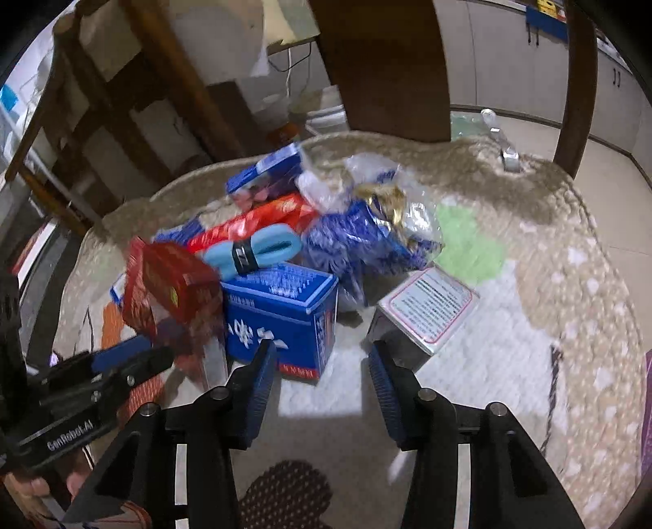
Camera-wise, the metal clip at <505, 151> or the silver labelled packet at <428, 309>, which is closer? silver labelled packet
Camera-wise, the blue box at <281, 313> or the long red carton at <253, 224>, which is closer? blue box
Camera-wise, pixel <186, 262> or pixel <194, 130>, which is closer? pixel <186, 262>
